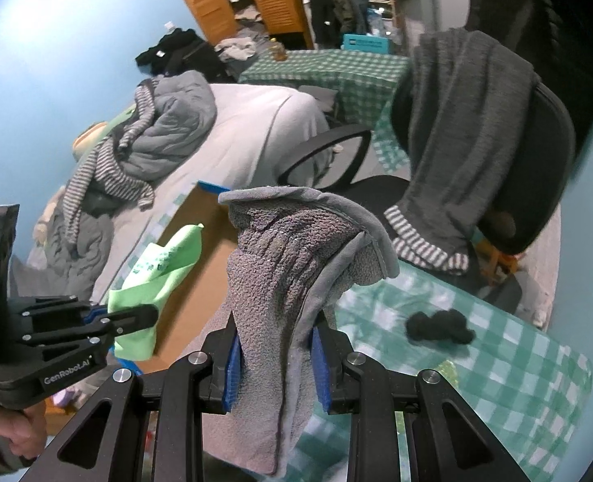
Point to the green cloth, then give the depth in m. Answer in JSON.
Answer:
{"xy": [160, 269], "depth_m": 0.175}

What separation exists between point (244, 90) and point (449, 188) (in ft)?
3.891

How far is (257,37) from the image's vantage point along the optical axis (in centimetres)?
165.9

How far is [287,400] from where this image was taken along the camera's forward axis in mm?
98

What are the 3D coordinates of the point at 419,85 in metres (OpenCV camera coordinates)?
(0.272, -0.334, 0.422)

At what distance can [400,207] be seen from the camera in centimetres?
62.3

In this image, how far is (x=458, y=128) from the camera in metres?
0.403

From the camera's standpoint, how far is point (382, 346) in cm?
30.3

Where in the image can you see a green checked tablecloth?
(511, 375)

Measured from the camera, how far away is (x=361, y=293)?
0.343 metres

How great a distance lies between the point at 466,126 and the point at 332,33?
1.772 meters

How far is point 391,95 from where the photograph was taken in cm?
114.6

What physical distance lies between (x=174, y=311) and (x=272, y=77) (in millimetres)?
1615

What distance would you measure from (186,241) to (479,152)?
1.736 feet

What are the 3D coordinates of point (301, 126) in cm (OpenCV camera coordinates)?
(3.0, -52.5, 107.5)

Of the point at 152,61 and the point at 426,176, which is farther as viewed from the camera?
the point at 152,61

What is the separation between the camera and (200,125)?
1008 millimetres

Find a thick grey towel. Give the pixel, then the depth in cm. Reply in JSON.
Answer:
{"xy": [282, 269], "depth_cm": 9.8}

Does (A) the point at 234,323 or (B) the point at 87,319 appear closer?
(A) the point at 234,323
